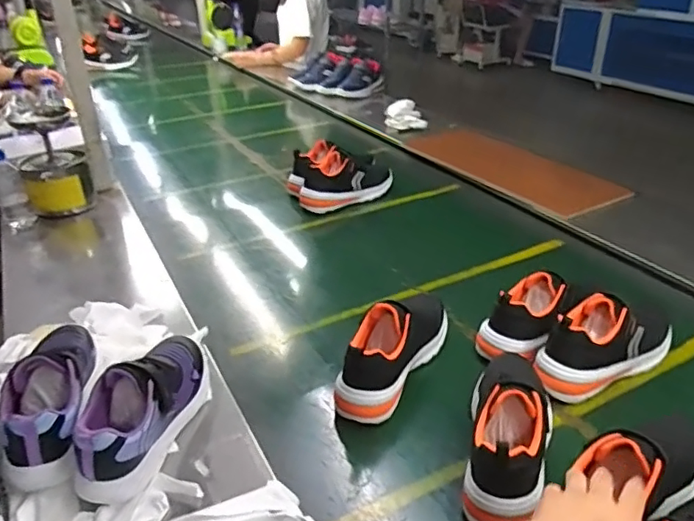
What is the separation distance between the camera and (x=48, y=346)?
0.738 meters

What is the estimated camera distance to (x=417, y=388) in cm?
81.5

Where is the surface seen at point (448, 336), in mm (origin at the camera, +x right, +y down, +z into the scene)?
(159, 119, 868)

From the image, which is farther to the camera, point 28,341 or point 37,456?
point 28,341

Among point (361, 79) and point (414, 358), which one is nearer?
point (414, 358)

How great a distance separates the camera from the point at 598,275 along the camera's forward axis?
3.278 ft

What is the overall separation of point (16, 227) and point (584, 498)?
1.221 metres

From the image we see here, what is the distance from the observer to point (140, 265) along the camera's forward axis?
1337 mm

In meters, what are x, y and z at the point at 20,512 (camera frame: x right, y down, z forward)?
(-0.334, 0.258, 0.576)

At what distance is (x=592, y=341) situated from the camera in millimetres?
726

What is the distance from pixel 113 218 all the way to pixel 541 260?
0.955 m

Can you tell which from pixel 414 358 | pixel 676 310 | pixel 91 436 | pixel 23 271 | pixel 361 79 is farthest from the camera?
pixel 361 79

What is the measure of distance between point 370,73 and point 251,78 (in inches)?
33.89

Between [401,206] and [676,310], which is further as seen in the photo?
[401,206]

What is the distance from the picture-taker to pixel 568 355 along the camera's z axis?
2.339 feet

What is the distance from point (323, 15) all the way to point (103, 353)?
2.232 meters

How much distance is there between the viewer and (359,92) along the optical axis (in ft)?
6.868

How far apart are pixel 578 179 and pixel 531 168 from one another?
118mm

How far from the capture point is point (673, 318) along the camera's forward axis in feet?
2.855

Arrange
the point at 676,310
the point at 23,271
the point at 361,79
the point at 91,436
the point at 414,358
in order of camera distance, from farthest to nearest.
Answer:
the point at 361,79
the point at 23,271
the point at 676,310
the point at 414,358
the point at 91,436

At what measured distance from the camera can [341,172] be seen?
128.8cm

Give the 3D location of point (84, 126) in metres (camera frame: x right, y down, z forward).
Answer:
(-0.606, -0.308, 1.327)

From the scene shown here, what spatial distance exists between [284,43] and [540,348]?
230.8 cm
